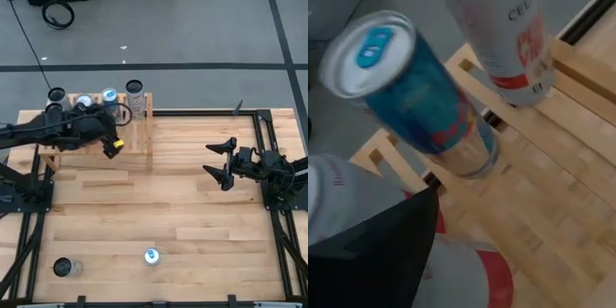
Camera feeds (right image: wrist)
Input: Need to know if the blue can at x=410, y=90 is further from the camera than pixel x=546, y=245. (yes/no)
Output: No
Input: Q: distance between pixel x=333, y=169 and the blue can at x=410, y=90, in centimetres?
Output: Just about 5.8cm.
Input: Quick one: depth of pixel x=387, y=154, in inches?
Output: I'd estimate 11.8in.
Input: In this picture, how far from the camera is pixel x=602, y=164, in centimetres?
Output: About 20.1cm from the camera.
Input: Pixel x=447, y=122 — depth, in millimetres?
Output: The camera is 168mm from pixel x=447, y=122.
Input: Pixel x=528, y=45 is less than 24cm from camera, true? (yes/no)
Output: Yes
